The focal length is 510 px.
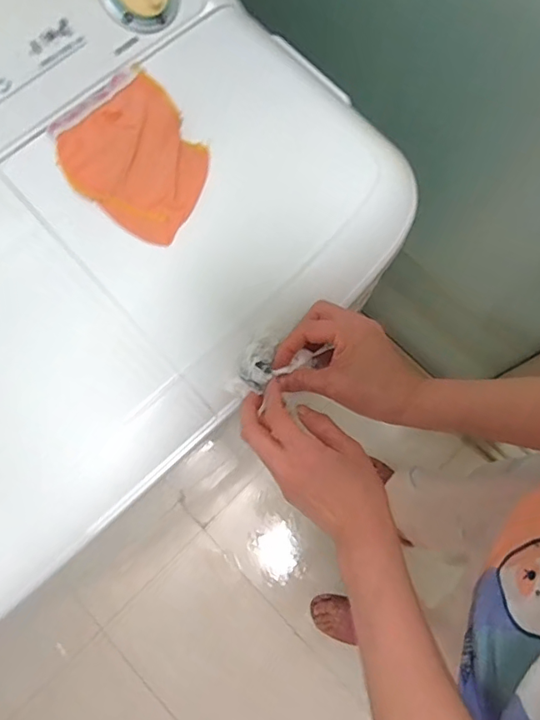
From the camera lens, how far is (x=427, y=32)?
65.5 centimetres

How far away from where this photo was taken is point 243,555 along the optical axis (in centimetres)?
114.7

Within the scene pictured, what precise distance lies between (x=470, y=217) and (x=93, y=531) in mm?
728

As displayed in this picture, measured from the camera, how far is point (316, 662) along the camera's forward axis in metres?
1.09

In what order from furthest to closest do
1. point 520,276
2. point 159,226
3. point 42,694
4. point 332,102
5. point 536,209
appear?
point 42,694 > point 520,276 > point 536,209 > point 332,102 > point 159,226

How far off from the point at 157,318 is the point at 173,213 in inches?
3.73

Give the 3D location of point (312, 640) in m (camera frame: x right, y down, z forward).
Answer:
(0.092, 0.600, 1.102)

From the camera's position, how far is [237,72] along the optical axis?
1.575 feet

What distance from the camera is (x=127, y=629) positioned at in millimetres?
1090

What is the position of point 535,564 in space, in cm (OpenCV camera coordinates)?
(16.9, 13.1, 32.8)

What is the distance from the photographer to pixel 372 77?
74.5 cm

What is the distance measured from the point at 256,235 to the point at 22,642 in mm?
1030

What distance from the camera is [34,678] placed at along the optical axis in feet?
3.43

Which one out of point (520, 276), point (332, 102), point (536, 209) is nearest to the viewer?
point (332, 102)

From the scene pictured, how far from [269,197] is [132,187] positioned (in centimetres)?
12.3

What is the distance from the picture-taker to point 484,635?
33.8 centimetres

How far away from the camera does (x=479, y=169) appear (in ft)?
2.54

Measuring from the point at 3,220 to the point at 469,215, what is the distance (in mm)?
682

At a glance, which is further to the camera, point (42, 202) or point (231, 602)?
point (231, 602)

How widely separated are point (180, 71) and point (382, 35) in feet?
1.17

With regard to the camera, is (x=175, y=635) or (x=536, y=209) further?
(x=175, y=635)

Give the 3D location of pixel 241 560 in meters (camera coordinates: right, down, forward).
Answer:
(-0.064, 0.446, 1.145)

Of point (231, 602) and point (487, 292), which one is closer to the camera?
point (487, 292)
